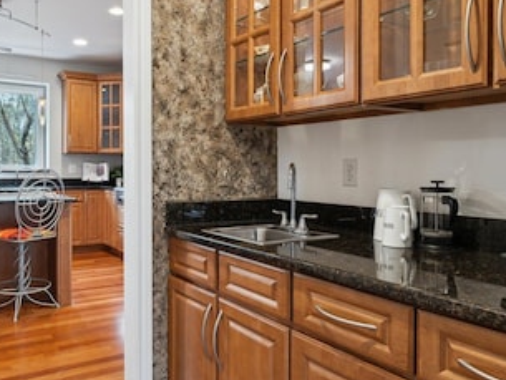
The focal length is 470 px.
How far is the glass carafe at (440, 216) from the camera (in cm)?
161.8
